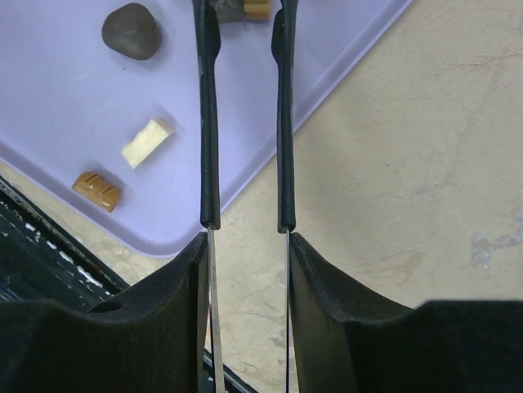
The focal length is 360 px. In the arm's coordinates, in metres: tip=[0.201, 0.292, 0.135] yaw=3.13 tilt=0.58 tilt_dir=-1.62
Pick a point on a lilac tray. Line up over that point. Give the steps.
Lilac tray: pixel (16, 74)
Where the gripper would land: (247, 173)
Gap right in the image ≈ -0.155 m
Gap up in the image ≈ 0.069 m
Image right, in the arm's axes = (cos(yaw), sin(yaw)) = (cos(3.13), sin(3.13)) = (-1.000, 0.012)
Image up, in the arm's axes = (-sin(yaw), cos(yaw)) = (-0.012, -1.000)
Move = gap right × image right + gap up × image up = -0.155 × (-1.000, 0.012) + 0.069 × (-0.012, -1.000) = (0.154, -0.071) m
Goal = tip + move = (0.201, 0.292) + (0.154, -0.071) = (0.355, 0.221) m
Length of the move = √(0.154² + (-0.071)²) = 0.170 m
Lined up to begin with (within 0.02 m)? 0.170 ≥ 0.02, so no
